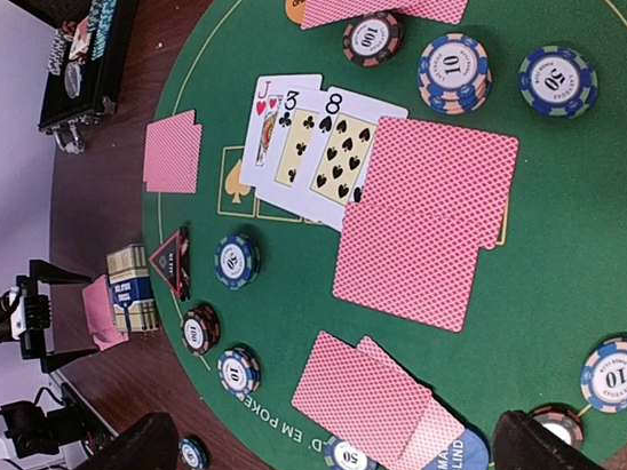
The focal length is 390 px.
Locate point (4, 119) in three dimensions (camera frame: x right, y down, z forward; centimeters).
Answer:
(-57.6, -21.2, 54.1)

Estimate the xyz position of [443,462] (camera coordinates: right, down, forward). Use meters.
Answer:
(0.080, 0.143, 0.205)

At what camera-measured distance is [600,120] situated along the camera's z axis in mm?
159

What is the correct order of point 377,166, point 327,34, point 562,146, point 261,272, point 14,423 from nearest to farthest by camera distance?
1. point 562,146
2. point 377,166
3. point 327,34
4. point 261,272
5. point 14,423

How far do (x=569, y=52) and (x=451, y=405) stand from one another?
21.2 cm

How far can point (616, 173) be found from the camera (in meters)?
0.155

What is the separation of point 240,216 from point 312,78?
0.120m

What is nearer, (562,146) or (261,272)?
(562,146)

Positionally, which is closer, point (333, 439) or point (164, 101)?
point (333, 439)

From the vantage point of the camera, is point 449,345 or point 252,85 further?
point 252,85

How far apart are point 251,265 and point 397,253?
0.109 meters

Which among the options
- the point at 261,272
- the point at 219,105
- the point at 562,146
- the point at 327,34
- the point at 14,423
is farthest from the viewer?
the point at 14,423

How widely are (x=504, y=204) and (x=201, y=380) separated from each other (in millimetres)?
299

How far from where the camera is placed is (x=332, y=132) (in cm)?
25.4

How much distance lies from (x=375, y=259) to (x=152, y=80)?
33.1cm

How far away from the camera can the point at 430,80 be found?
19.7 centimetres

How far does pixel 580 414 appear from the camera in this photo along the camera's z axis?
0.536ft

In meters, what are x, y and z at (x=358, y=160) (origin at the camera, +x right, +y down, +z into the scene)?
(0.029, -0.047, 0.243)

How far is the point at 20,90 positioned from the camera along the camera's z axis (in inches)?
21.75

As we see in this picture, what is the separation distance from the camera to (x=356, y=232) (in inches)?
9.62

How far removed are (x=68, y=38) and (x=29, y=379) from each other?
0.686 metres

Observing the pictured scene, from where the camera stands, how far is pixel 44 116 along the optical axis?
0.578 m

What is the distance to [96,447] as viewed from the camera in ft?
1.673
